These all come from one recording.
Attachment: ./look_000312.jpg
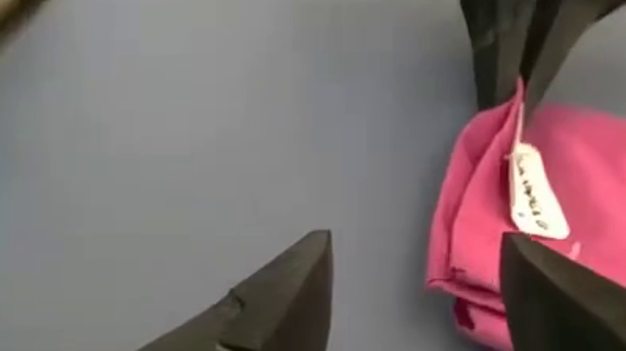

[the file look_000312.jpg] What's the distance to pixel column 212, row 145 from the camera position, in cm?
17.8
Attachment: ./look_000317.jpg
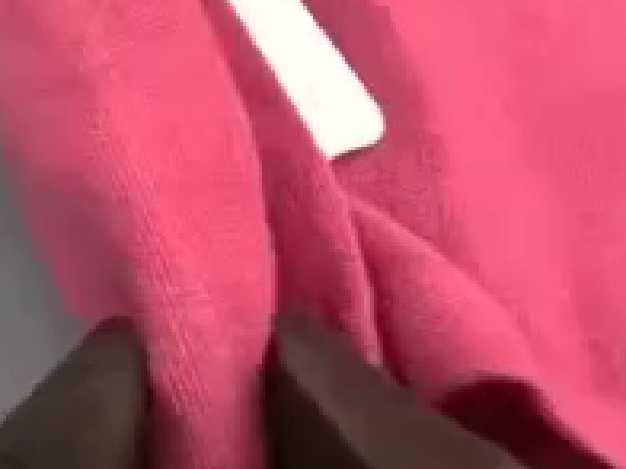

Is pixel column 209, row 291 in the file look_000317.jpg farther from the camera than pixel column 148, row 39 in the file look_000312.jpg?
No.
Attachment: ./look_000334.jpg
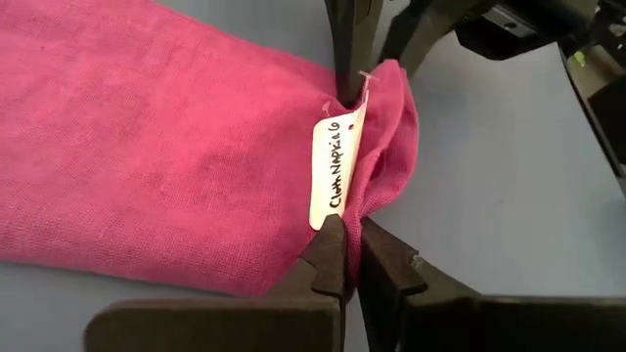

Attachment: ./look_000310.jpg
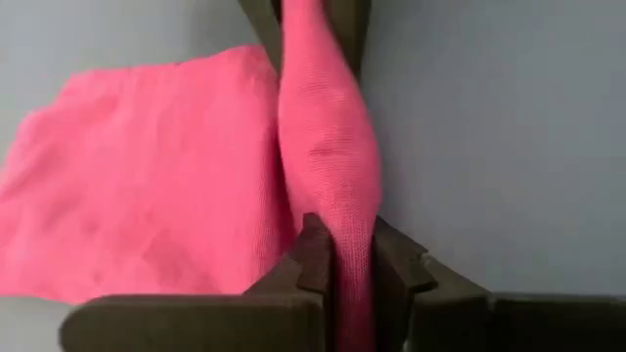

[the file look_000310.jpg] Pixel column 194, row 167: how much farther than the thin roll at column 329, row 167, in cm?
4.9
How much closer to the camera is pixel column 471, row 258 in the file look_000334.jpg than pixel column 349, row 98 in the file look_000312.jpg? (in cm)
5.8
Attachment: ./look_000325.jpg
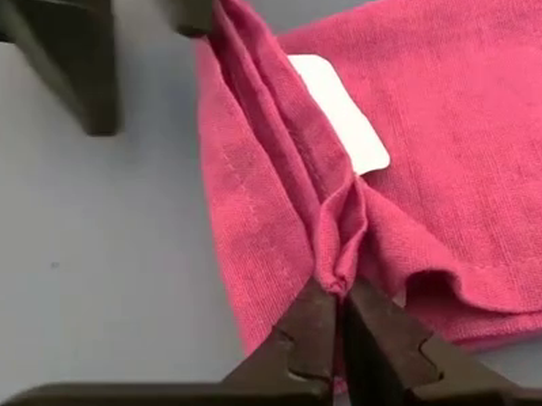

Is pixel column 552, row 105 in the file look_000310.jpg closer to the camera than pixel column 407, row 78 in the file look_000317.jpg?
Yes.
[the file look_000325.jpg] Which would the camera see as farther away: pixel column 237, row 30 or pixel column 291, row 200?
pixel column 237, row 30
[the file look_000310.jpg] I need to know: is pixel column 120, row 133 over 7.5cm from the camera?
Yes.
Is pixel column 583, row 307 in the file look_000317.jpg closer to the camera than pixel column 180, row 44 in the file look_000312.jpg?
Yes.
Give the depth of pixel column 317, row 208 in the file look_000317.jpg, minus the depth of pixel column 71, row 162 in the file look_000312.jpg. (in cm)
-4.5
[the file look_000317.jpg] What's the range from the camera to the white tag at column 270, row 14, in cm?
13.9
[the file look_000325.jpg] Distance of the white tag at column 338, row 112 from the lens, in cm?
13.5
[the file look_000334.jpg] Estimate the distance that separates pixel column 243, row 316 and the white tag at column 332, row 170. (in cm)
8.6
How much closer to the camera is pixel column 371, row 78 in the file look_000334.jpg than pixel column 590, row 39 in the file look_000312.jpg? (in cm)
10.4
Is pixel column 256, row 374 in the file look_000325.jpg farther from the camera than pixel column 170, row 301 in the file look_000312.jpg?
No.
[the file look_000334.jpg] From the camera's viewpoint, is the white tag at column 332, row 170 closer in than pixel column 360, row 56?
Yes.
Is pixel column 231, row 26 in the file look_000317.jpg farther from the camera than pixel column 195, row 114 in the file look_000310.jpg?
No.
